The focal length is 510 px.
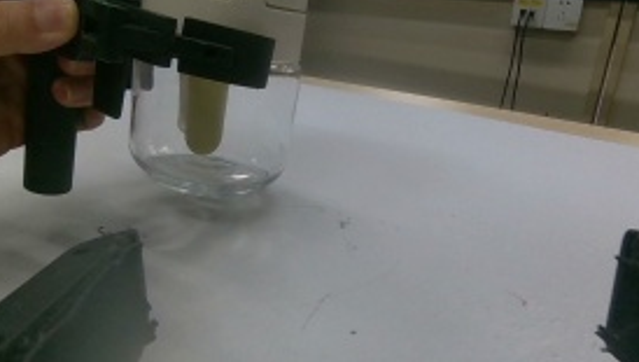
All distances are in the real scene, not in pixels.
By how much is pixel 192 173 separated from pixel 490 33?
4.595ft

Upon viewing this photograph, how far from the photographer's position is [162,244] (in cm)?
26.4

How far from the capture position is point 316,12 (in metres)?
1.76

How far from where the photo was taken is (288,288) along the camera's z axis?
22.8 cm

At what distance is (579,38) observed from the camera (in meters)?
1.36

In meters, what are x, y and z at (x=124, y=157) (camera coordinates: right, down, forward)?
(-0.140, -0.016, 0.369)

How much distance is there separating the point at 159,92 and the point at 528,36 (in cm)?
139.8

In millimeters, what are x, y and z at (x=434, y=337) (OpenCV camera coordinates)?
(46, 63, 198)

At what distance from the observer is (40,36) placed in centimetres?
19.8

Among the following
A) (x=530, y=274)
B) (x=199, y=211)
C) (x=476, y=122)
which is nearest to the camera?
(x=530, y=274)

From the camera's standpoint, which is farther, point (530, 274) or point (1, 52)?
point (530, 274)

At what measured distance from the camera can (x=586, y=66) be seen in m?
1.38

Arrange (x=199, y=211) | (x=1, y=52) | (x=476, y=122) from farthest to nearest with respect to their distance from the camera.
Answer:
(x=476, y=122)
(x=199, y=211)
(x=1, y=52)

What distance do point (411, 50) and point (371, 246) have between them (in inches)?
57.61

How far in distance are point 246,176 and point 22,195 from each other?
15.5cm

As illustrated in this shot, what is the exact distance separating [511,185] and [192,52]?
0.697 ft

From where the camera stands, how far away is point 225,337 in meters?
0.20

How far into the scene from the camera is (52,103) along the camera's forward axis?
251 millimetres

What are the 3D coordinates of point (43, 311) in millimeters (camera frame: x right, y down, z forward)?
(-35, 17, 64)

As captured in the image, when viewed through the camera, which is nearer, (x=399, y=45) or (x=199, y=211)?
(x=199, y=211)

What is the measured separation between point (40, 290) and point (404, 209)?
0.24 meters

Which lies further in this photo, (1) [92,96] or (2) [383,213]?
(2) [383,213]

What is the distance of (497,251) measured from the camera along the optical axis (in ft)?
0.83
